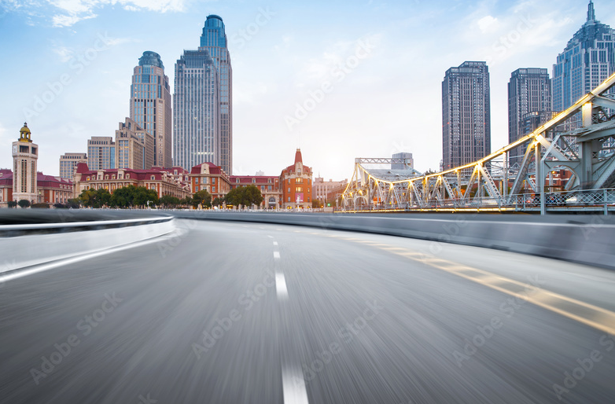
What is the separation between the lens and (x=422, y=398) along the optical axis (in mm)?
2276

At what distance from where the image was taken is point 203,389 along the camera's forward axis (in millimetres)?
2275

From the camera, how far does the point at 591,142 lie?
28682mm

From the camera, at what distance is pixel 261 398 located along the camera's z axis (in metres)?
2.20

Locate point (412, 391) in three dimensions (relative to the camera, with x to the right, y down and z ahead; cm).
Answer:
(62, 114, 237)

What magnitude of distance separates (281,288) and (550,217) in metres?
15.3

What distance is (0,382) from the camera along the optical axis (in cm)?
219

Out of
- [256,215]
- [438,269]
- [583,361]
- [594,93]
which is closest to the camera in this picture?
[583,361]

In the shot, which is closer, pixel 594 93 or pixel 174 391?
pixel 174 391

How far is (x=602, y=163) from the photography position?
92.4 feet

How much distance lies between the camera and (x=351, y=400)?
2.23m

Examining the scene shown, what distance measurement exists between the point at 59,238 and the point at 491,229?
11.6 m

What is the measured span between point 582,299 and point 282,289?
12.1ft

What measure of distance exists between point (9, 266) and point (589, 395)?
7.52m

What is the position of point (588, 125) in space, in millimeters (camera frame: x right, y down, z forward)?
(19940, -5456, 29528)

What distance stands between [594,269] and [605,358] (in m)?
5.39

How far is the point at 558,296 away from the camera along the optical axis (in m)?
5.13

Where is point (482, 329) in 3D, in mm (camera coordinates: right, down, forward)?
(1593, 1180, 3694)

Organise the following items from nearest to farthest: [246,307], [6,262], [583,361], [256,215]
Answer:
[583,361] < [246,307] < [6,262] < [256,215]

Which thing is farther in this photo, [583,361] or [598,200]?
[598,200]

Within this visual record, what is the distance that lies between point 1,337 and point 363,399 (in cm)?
295

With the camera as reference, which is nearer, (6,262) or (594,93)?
(6,262)

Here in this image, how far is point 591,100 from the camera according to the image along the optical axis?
29.7 metres
